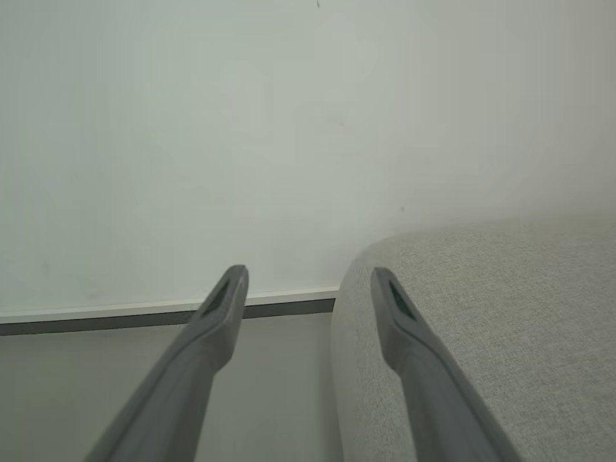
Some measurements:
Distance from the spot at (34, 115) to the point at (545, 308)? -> 0.724 meters
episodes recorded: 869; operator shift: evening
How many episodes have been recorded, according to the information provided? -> 869 episodes
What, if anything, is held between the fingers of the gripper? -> Nothing visible
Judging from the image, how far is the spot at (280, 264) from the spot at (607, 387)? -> 0.553 meters
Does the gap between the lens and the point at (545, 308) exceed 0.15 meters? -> yes
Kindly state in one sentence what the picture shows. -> The picture shows an open gripper before a pale wall, with a rounded, grey, fabric-like object on the right.
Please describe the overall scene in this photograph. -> Two dark gripper fingers extend upward from the lower edge of the view, in front of a plain, pale wall. A large, rounded object with a light grey, fabric-like surface occupies the lower right. A smooth grey surface lies at the lower left, with a dark strip running along the base of the wall.
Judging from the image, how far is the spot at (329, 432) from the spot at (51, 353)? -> 0.643 meters
